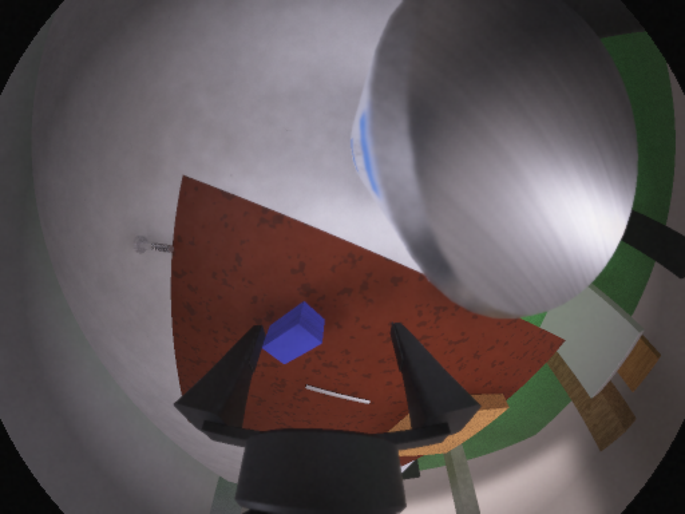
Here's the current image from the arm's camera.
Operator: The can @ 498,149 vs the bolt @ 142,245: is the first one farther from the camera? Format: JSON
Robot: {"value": false}
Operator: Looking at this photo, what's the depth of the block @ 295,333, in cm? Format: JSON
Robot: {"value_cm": 14.7}
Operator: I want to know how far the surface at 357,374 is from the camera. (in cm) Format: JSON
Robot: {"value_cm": 20.1}
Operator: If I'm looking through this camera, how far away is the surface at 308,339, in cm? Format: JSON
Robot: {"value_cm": 14.9}
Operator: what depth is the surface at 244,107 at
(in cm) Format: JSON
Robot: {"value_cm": 11.2}
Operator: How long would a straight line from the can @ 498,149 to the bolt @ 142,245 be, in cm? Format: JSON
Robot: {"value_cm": 21.1}
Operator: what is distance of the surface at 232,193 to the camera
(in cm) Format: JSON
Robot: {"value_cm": 13.4}
